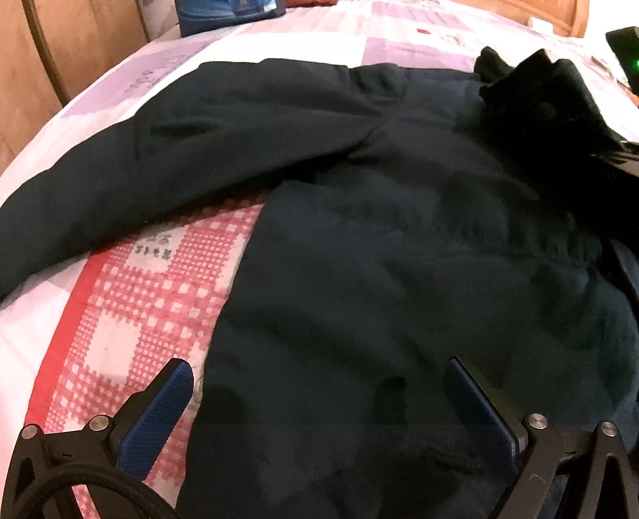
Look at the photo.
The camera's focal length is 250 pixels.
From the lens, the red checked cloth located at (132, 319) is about 123mm away.
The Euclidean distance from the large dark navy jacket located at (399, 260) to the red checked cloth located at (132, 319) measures 157mm.
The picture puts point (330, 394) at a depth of 108mm.
